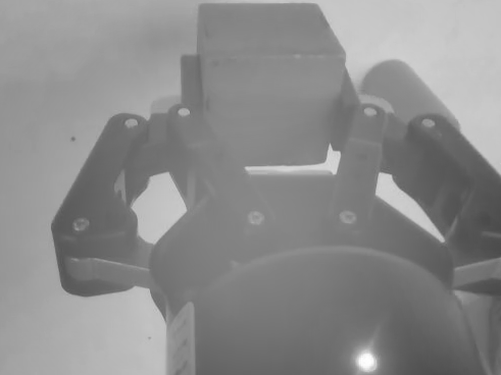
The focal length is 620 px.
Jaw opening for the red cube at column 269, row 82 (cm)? 5.0 cm
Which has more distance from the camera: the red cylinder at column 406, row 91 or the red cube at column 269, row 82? the red cylinder
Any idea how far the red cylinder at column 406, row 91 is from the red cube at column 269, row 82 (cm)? 16.1 cm
